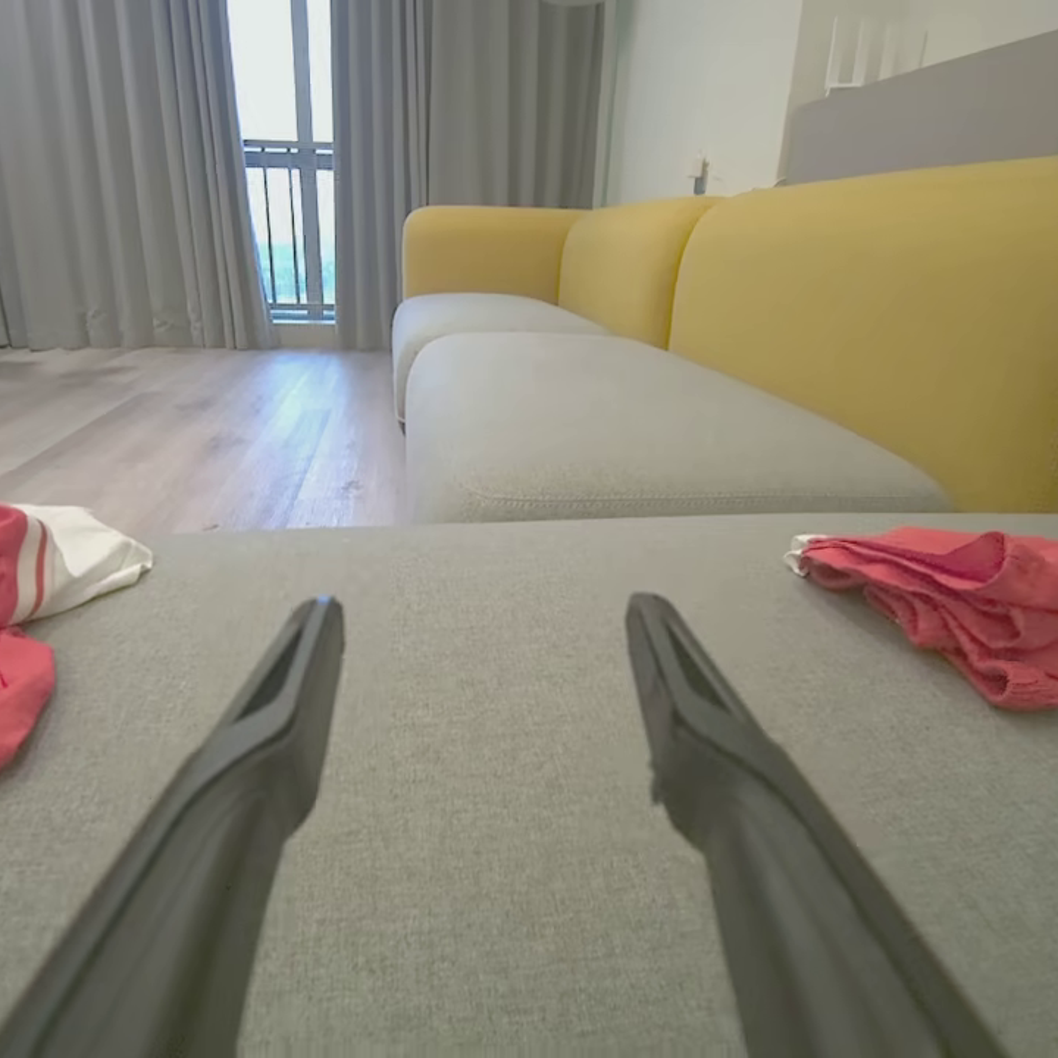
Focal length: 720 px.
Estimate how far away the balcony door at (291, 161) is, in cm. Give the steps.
Real size ≈ 43.6 cm
Opposite edges: (245, 163), (334, 161)
Apparent size = √((334 − 245)² + (163 − 161)²) = 89 px
Depth = focal length × real size ÷ apparent size = 720 × 43.6 ÷ 89 = 352.7 cm
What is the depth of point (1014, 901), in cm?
21.8
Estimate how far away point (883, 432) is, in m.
0.920
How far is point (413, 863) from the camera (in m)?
0.225
